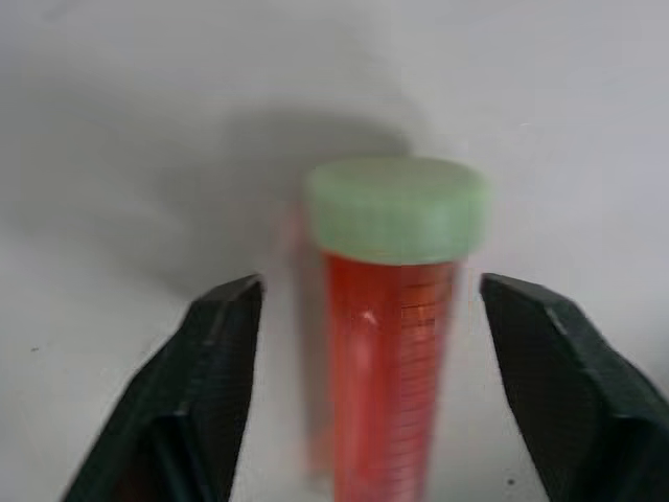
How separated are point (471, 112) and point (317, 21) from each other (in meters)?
0.04

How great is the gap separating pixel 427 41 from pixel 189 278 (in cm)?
7.5

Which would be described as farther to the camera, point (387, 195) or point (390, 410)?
point (390, 410)

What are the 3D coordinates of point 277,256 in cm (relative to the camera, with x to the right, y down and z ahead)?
(-1.3, 0.0, 9.8)

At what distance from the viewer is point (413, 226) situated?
74 millimetres

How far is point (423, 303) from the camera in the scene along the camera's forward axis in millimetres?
89

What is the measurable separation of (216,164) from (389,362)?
5.9 centimetres

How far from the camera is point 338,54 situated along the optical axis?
3.34 inches

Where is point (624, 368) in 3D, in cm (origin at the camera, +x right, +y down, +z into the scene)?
(4.5, 1.8, 6.3)

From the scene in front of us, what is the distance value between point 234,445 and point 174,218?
50 mm

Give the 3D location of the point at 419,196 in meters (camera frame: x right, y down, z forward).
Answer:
(0.016, -0.011, 0.077)

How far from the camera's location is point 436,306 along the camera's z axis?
0.09 metres

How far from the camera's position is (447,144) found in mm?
94

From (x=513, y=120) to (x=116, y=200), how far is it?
0.09m

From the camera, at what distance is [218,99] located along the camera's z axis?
85 millimetres

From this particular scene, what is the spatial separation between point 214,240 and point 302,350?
3.6cm

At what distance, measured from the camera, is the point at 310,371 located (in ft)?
0.36

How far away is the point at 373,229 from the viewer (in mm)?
76

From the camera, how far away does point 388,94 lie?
0.09 meters

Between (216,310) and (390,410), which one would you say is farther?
(390,410)
